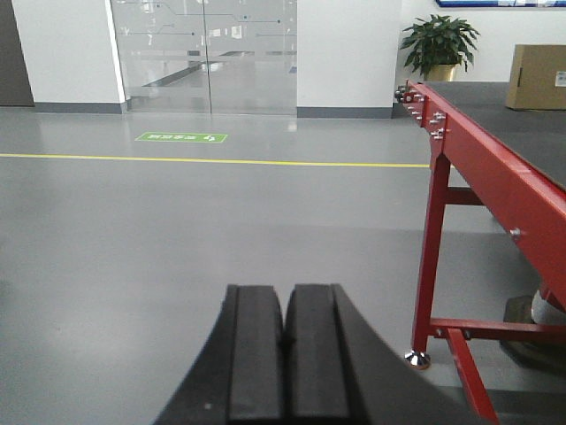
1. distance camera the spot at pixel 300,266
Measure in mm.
1891
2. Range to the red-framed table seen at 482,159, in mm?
854
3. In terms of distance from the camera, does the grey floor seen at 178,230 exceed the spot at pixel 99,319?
Yes.
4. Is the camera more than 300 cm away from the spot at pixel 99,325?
No.
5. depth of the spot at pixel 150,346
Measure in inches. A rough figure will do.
57
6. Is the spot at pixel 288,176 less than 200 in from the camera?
Yes.
